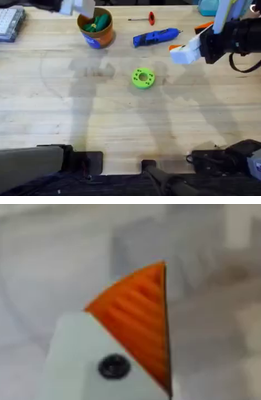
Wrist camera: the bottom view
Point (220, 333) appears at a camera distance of 0.429m.
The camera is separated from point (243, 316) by 0.425m.
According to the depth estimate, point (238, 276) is 0.419m from the camera.
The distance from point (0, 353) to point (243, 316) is 0.261m.
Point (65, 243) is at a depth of 0.422m.
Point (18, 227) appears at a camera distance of 0.423m.
